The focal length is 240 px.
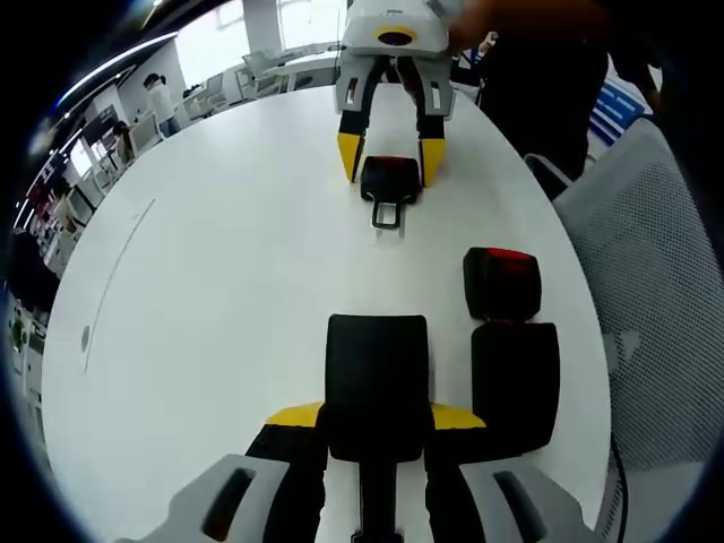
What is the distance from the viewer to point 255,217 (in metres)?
0.206

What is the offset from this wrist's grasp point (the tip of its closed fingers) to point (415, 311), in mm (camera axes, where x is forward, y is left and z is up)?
(45, -26, 42)

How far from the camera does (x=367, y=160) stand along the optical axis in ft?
0.690

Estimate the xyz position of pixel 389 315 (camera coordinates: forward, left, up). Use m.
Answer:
(0.160, -0.011, -0.019)

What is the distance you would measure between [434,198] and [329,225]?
102 mm

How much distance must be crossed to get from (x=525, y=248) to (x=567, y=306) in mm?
66

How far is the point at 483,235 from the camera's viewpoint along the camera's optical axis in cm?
19.1

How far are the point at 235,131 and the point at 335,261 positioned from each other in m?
0.378

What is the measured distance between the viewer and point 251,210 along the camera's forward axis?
0.690 ft

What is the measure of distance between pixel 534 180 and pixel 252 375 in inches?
14.44

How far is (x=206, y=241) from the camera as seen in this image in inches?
7.69

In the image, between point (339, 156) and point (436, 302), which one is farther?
point (339, 156)

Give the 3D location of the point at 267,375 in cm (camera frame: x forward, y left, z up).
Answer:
(14.1, 7.0, -5.8)

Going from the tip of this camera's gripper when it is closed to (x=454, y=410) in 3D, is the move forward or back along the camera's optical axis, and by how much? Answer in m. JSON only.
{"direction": "back", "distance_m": 0.025}

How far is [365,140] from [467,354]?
0.270 meters

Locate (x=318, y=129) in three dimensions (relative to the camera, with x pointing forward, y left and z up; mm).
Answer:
(290, 79, 230)

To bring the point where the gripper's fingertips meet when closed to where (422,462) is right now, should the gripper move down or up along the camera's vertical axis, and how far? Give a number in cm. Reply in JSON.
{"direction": "down", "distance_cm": 4.7}

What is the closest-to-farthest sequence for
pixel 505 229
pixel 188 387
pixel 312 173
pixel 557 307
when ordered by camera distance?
pixel 188 387, pixel 557 307, pixel 505 229, pixel 312 173

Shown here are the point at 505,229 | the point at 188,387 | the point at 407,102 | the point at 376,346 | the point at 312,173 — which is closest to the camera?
the point at 376,346

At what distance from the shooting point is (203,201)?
226 millimetres

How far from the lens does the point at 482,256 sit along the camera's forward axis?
5.61 inches

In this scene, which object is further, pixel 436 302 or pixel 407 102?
pixel 407 102

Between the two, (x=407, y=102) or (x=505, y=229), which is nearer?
(x=505, y=229)

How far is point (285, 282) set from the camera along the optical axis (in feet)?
0.565

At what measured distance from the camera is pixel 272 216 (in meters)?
0.205

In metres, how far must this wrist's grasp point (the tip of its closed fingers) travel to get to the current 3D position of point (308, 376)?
0.051

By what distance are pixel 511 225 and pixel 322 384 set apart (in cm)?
21.2
